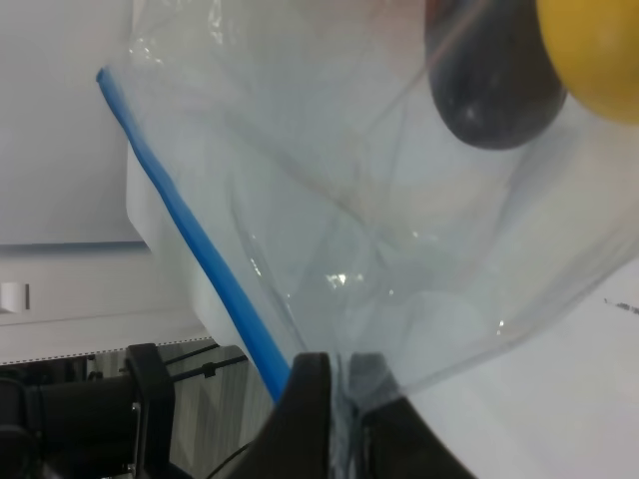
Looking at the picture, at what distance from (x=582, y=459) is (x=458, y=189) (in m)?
0.211

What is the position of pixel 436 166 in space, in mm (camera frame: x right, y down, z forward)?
(62, -40, 315)

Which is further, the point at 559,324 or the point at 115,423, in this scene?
the point at 559,324

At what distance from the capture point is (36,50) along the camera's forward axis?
80.2 cm

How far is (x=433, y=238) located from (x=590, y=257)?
0.083 m

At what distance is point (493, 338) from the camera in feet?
0.949

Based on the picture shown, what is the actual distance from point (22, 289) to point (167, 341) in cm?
37.5

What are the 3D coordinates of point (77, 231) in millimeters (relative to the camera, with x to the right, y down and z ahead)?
(-374, -19, 945)

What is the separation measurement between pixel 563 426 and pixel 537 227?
0.563ft

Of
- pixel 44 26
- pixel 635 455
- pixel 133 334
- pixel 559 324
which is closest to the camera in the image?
pixel 635 455

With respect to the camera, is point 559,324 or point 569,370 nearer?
point 569,370

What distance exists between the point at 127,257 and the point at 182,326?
26.4 centimetres

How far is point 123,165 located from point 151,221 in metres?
0.170

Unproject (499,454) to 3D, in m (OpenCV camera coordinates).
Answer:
(0.081, 0.094, 0.270)

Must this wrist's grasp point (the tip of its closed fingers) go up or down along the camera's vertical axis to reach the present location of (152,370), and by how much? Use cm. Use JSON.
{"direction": "down", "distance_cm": 10.0}

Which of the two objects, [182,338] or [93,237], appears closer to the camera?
[93,237]

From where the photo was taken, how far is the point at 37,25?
2.587ft

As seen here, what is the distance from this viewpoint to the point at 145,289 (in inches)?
57.53

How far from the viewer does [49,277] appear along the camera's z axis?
134.6 cm

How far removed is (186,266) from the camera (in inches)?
26.55

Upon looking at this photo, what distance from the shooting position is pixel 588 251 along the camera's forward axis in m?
0.249

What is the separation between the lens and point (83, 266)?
1363 millimetres

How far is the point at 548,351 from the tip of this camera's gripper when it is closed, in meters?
0.155

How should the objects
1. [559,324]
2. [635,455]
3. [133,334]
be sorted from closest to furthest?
[635,455] → [559,324] → [133,334]

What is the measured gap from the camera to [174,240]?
0.715m

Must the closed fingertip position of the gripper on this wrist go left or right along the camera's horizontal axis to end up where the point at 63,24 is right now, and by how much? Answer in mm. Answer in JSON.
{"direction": "left", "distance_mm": 341}

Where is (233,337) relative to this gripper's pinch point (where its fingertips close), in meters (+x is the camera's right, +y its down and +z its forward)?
(-0.082, 0.057, 0.435)
